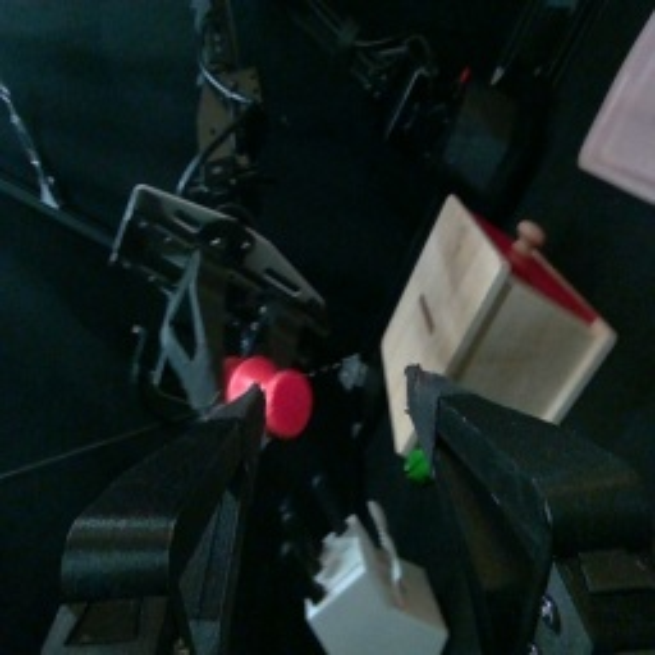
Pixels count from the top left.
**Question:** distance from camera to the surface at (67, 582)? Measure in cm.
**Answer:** 6.8 centimetres from the camera.

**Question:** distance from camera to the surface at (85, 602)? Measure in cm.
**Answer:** 6.8 centimetres from the camera.

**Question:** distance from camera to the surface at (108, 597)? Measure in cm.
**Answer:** 6.9 centimetres from the camera.

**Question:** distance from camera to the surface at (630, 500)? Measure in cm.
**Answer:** 7.2 centimetres from the camera.

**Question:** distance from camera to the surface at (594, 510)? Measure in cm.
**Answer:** 7.2 centimetres from the camera.

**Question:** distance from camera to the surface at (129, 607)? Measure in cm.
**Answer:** 6.9 centimetres from the camera.

